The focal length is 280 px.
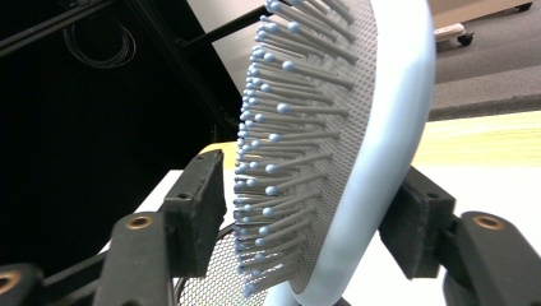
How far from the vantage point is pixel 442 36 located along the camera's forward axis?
1456 mm

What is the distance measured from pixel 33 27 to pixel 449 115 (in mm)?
1629

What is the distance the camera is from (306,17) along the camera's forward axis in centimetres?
7.3

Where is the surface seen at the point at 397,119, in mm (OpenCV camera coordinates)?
(28, -7, 60)

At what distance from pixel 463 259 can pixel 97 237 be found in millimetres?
1371

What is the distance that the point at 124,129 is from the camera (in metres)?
1.240

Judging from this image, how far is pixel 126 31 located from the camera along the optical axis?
123.3cm

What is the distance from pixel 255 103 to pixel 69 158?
127.2cm

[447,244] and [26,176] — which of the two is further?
[26,176]

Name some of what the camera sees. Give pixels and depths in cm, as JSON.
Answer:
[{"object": "bristles", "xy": [281, 166], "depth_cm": 8.0}]

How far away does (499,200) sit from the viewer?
8.22 inches

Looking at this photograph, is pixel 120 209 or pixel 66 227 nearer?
pixel 66 227

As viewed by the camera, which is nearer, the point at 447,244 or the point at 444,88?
the point at 447,244

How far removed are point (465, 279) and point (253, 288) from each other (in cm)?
5.8

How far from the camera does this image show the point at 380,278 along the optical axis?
0.207m

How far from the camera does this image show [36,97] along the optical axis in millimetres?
1011

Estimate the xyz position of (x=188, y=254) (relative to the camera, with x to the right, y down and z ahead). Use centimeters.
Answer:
(-2.2, 2.8, 7.6)

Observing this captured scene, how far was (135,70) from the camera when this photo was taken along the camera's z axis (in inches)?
50.11
